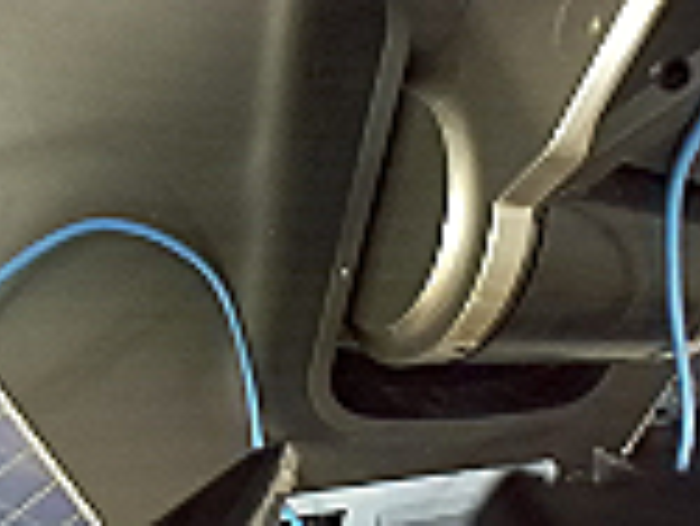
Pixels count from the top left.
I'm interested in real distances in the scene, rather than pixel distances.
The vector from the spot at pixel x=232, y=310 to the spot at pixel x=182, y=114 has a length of 8.6 cm.
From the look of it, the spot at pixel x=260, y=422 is 23.8 cm from the camera.
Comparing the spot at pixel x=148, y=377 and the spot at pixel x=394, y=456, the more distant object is the spot at pixel x=394, y=456.
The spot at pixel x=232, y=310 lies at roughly 22.2 cm from the camera.
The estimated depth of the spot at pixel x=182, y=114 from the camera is 21.0 cm.
